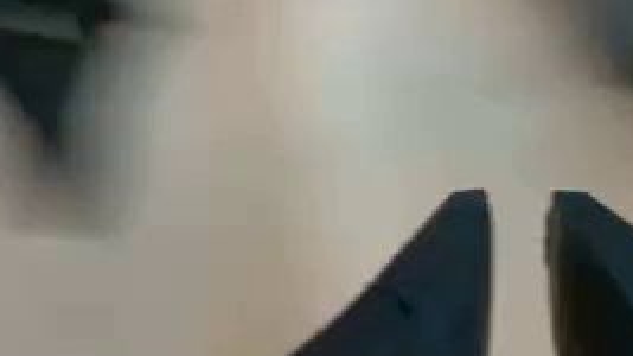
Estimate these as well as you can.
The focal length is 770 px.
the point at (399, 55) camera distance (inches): 16.3
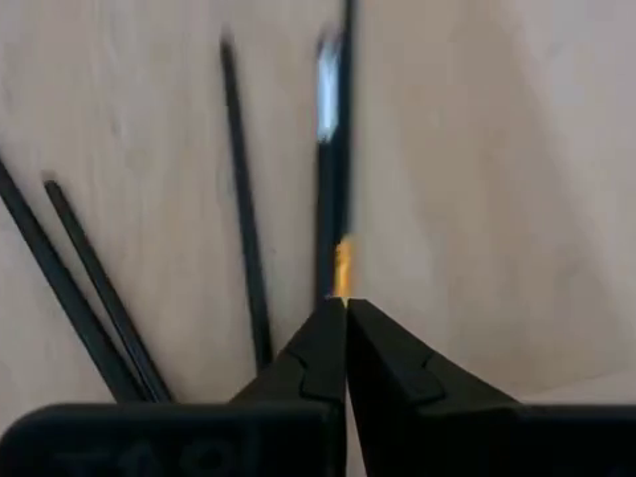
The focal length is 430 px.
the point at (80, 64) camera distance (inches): 5.6
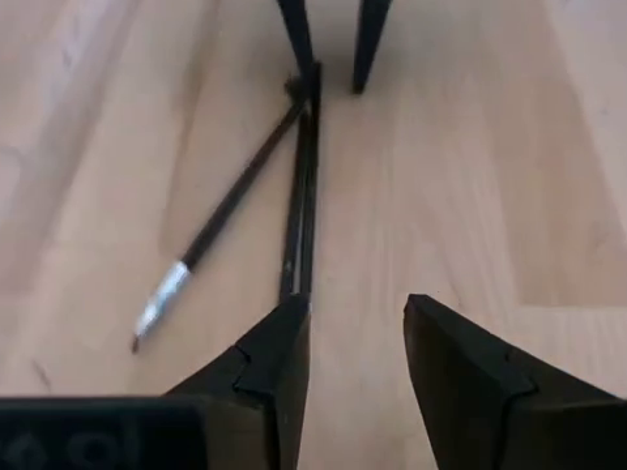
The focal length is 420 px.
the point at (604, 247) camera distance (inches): 6.7
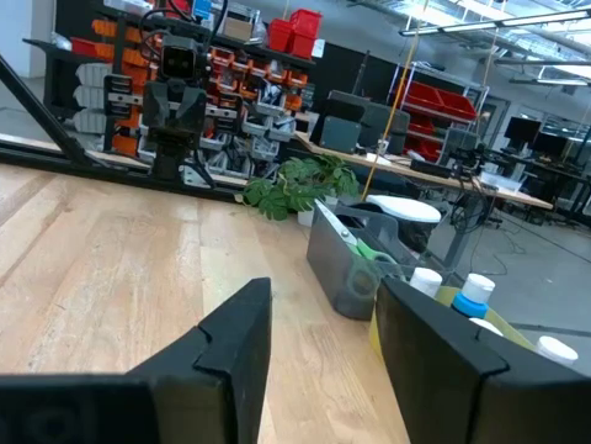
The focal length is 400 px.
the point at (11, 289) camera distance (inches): 12.9
